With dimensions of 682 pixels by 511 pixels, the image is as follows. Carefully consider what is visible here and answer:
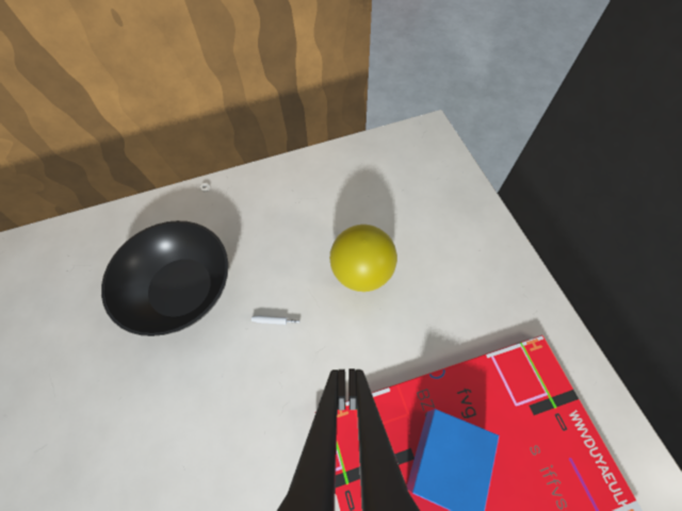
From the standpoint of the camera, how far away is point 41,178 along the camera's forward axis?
73.7cm

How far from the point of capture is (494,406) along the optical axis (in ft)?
1.093

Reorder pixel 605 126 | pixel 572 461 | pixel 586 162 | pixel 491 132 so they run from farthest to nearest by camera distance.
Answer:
1. pixel 491 132
2. pixel 586 162
3. pixel 605 126
4. pixel 572 461

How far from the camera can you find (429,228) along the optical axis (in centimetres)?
43.3

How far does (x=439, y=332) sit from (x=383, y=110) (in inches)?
50.93

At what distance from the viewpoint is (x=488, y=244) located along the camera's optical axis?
42.1cm

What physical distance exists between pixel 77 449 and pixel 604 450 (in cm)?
46.3

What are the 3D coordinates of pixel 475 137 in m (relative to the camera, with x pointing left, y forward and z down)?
(-0.511, 1.411, -0.446)

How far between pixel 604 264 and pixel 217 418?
0.615 meters

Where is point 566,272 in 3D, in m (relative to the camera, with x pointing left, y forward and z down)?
(-0.420, 0.694, 0.031)

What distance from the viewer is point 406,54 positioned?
163.6 cm

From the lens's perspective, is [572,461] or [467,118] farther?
[467,118]

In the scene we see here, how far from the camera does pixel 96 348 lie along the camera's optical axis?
37.9 centimetres

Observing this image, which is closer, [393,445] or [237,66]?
[393,445]

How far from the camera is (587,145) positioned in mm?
564

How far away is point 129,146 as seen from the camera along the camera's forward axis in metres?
0.742

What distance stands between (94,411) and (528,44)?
6.548ft
